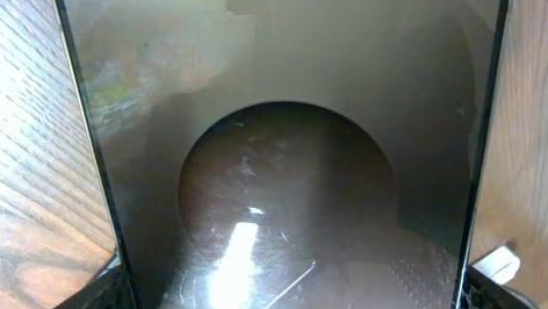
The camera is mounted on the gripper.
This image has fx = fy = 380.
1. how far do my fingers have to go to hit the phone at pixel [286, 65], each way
Right by 1 mm, up by 56 mm, forward by 1 mm
